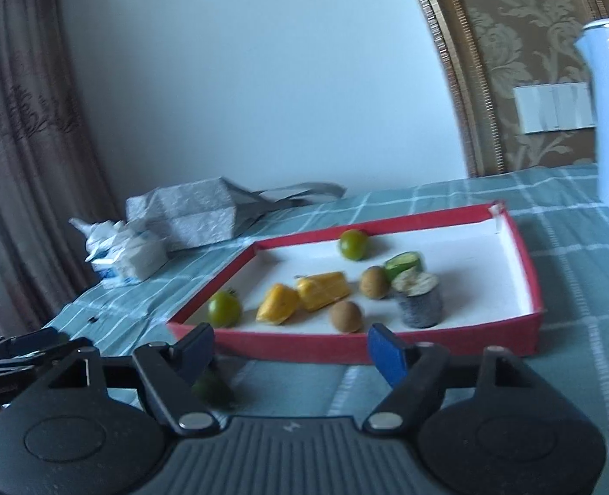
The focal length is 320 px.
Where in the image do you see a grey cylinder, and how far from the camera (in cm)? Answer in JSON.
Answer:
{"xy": [421, 299], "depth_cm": 21.8}

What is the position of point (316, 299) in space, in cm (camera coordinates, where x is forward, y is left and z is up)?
(28.7, -1.1, -4.7)

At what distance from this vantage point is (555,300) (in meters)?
0.194

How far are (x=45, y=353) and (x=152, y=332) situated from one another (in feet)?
0.639

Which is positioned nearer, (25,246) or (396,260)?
(396,260)

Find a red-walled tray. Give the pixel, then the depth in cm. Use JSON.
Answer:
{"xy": [533, 287], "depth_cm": 17.4}

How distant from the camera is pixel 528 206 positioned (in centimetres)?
34.0

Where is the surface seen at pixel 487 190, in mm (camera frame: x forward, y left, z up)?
(437, -283, 89)

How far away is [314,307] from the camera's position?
289 mm

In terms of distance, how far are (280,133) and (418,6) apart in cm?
45.6

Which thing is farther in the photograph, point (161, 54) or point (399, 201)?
point (161, 54)

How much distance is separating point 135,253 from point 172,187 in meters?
0.150

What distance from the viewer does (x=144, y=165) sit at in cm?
101.3

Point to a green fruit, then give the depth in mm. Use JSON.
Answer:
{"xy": [212, 389], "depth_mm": 204}

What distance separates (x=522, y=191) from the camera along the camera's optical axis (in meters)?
0.389

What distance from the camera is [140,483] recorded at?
36 millimetres

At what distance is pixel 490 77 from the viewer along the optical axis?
1.524 feet

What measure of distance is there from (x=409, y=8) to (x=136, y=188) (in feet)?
3.478

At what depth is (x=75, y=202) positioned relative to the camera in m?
0.932

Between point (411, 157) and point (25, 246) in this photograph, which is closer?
point (411, 157)
